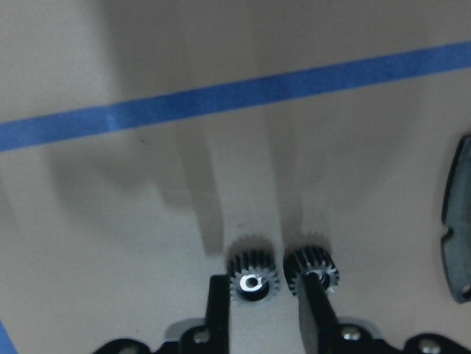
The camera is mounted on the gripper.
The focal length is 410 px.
How does the arm need to move the fingertips, in the gripper frame, to reach the gear at (310, 259), in cm?
Answer: Right 1.9 cm, up 1.3 cm, forward 0.9 cm
